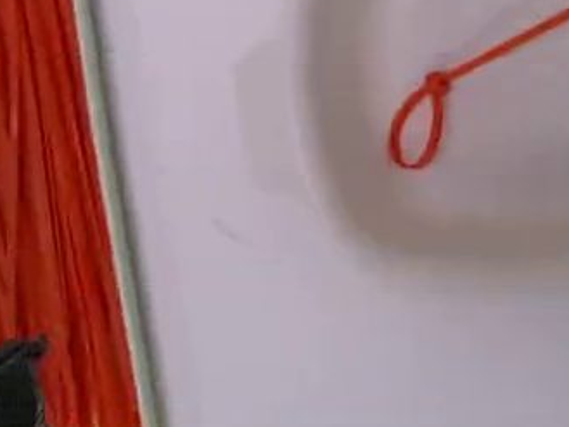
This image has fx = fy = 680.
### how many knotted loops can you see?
just one

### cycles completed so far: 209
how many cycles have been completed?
209 cycles

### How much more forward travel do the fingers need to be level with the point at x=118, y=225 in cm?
21

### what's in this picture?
a close-up of a pale surface with a rounded recess holding a knotted loop of red cord, and a bundle of red strands along the left side.

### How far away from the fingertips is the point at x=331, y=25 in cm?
22

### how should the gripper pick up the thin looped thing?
pinch it gently near the knot and lift slowly so it doesn't slip or snag.

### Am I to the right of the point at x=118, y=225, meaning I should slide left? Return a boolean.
true

